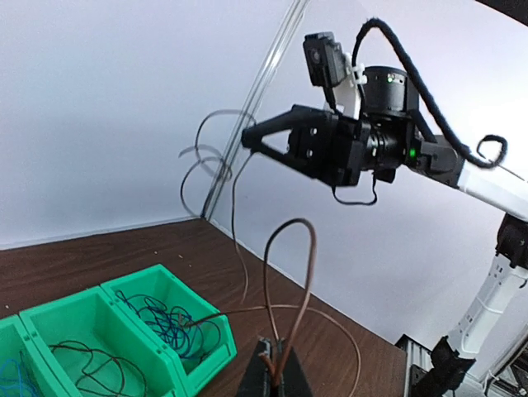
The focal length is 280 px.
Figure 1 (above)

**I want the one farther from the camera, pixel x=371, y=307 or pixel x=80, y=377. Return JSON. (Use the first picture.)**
{"value": "pixel x=371, y=307"}

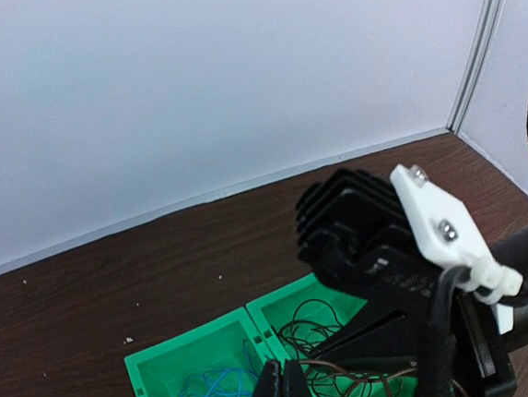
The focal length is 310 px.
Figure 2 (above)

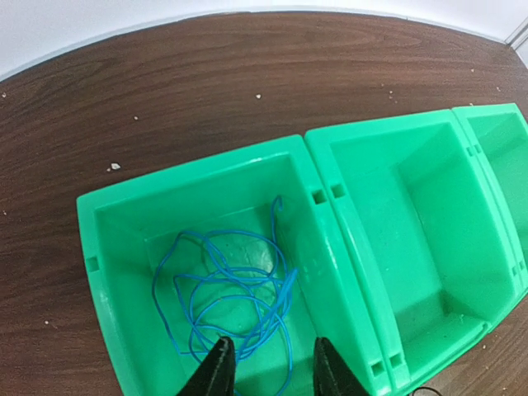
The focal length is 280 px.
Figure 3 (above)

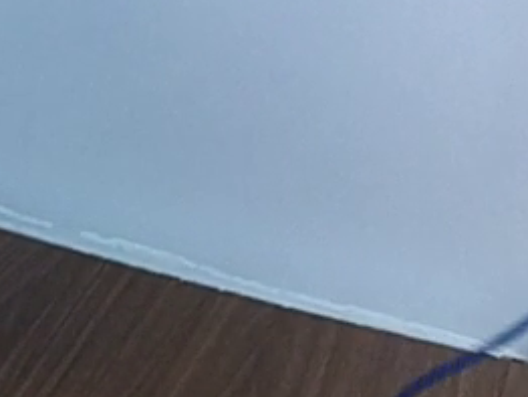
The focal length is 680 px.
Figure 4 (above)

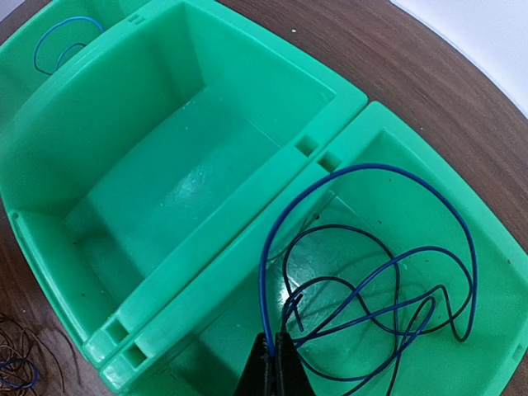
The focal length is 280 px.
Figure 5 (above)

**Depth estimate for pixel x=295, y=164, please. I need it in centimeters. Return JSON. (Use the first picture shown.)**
{"value_cm": 25.3}

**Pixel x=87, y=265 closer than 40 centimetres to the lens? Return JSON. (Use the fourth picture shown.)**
{"value": false}

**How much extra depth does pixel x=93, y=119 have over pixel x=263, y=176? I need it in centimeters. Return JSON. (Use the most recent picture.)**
{"value_cm": 4.3}

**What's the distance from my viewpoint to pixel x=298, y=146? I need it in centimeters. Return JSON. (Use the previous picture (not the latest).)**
{"value_cm": 54.1}

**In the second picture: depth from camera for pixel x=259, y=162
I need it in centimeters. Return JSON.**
{"value_cm": 51.3}

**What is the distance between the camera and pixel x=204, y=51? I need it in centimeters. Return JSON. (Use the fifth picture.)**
{"value_cm": 14.9}

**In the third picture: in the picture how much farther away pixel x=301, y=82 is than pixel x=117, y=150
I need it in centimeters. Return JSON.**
{"value_cm": 4.2}

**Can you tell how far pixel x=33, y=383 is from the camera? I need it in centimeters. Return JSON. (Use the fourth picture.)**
{"value_cm": 41.3}

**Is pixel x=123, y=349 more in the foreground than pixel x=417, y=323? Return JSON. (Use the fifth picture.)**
{"value": true}

